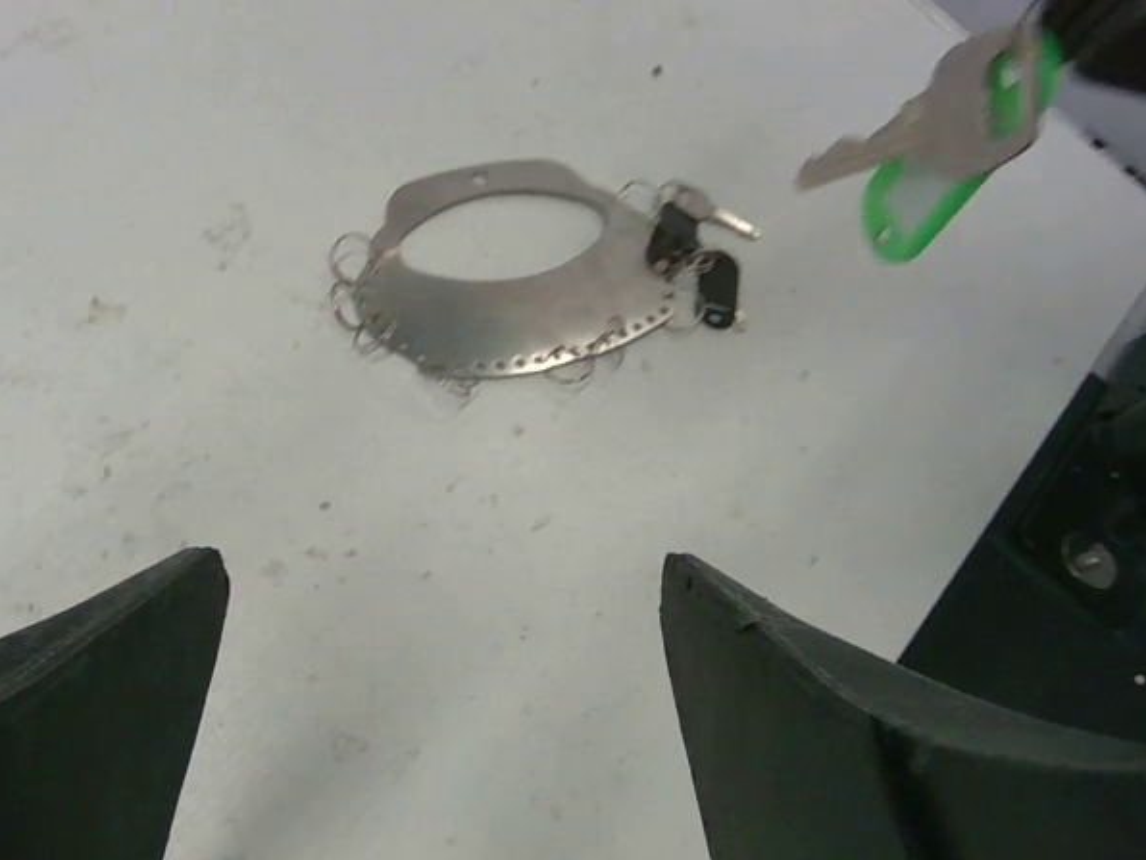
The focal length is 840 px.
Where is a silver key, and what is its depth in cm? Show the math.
Pixel: (691, 201)
Edge pixels: (669, 185), (751, 240)
Size in pixels = √((751 − 669)² + (240 − 185)²) = 99 px
Actual size ≈ 5.4 cm
Depth = focal length × actual size ÷ size in pixels = 840 × 5.4 ÷ 99 = 45.8 cm
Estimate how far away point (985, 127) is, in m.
0.149
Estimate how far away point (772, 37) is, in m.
0.535
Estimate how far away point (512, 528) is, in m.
0.357
